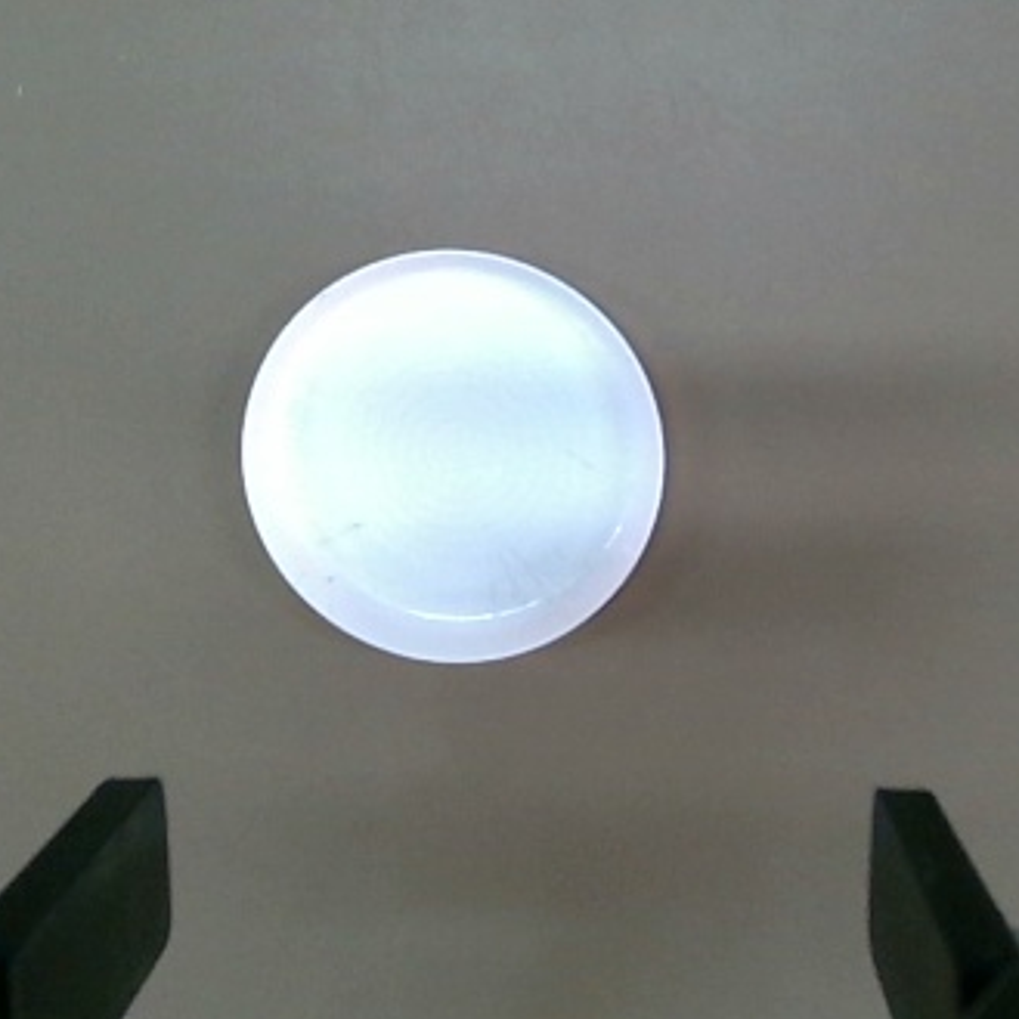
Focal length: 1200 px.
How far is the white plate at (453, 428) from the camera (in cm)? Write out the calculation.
True size ≈ 18.4 cm
Edge pixels: (243, 456), (661, 456)
Apparent size = 661 - 243 = 418 px
Depth = focal length · true size / apparent size = 1200 · 18.4 / 418 = 52.8 cm
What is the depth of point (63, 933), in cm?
12.1
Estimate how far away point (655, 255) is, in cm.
52.6
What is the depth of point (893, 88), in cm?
51.2
